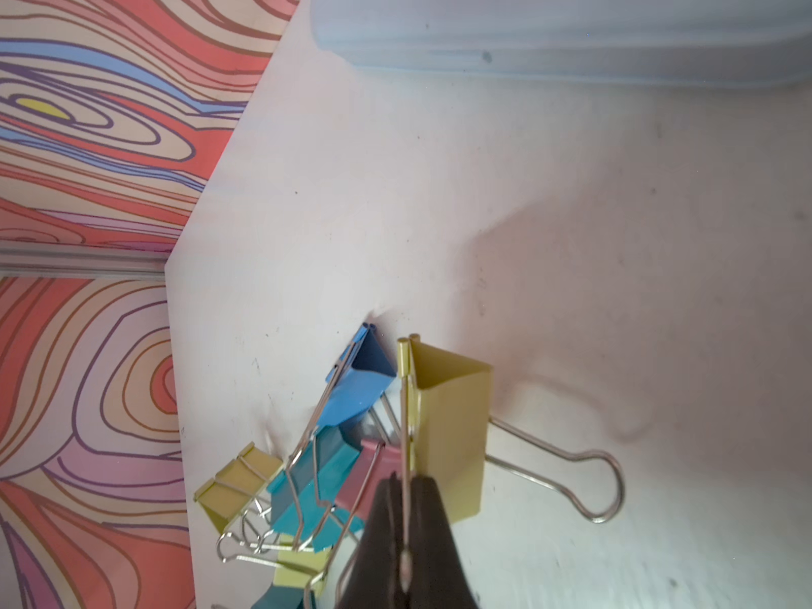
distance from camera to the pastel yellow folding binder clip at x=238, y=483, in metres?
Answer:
0.243 metres
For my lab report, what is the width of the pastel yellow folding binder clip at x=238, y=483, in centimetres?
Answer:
3.2 centimetres
